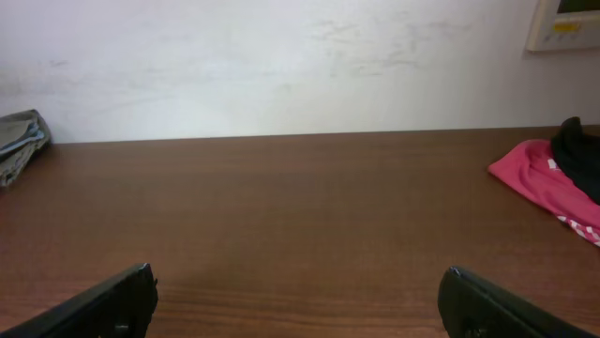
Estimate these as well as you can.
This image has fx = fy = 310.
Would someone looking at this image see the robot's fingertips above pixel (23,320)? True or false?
True.

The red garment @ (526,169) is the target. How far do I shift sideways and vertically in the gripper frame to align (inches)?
It's 12.3 in to the right and 4.0 in down.

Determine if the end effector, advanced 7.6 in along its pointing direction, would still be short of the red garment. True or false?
true

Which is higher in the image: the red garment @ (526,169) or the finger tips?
The red garment @ (526,169) is higher in the image.

